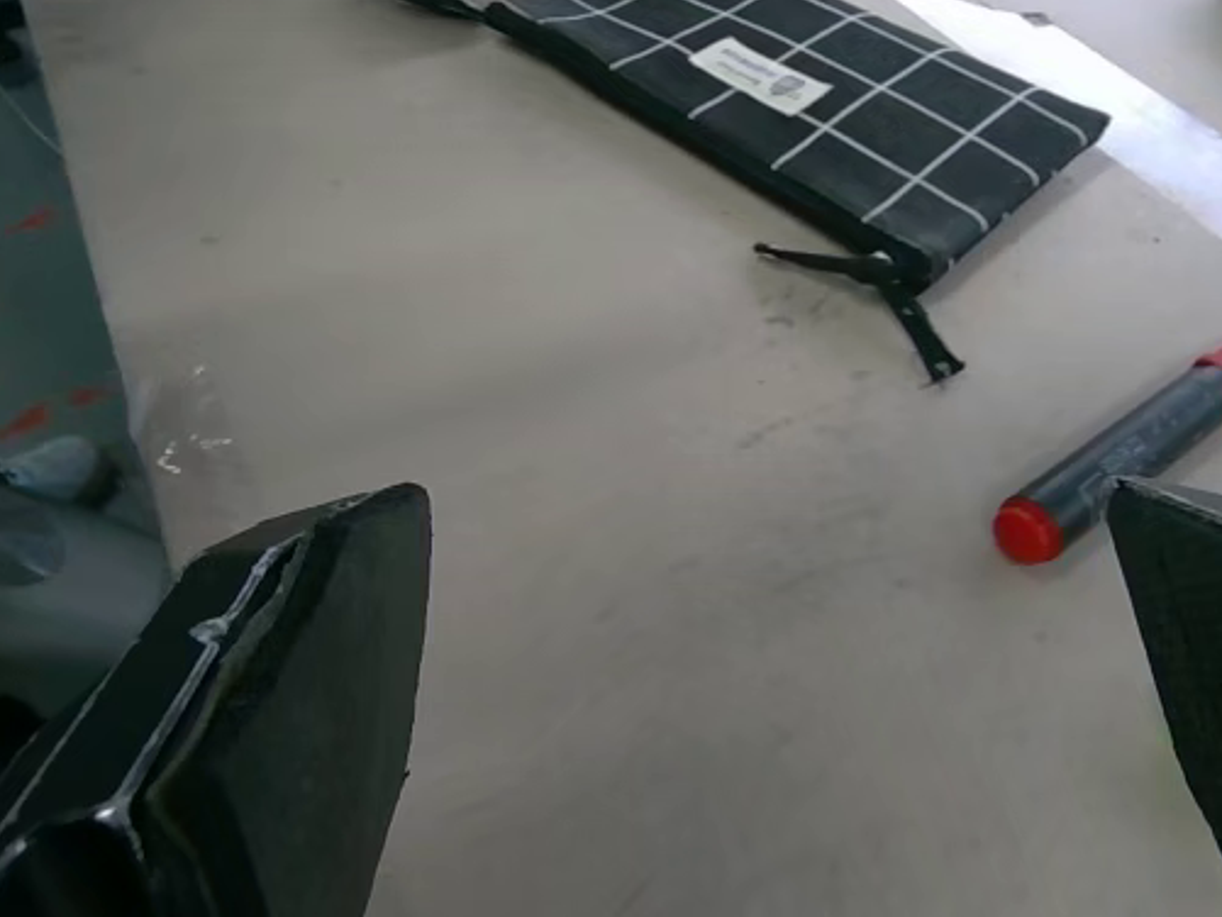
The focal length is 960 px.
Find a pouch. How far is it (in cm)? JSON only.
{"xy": [801, 81], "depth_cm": 34.4}
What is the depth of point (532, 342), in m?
0.269
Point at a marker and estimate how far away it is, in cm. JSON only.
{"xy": [1132, 449], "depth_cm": 23.6}
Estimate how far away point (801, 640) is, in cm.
21.0
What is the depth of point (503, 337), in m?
0.270
